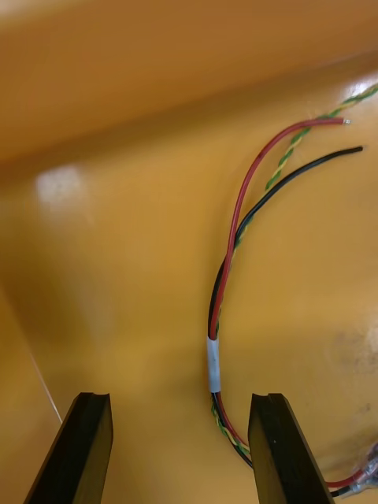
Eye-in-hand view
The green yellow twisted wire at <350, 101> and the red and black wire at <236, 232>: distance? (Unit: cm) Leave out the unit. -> 5.6
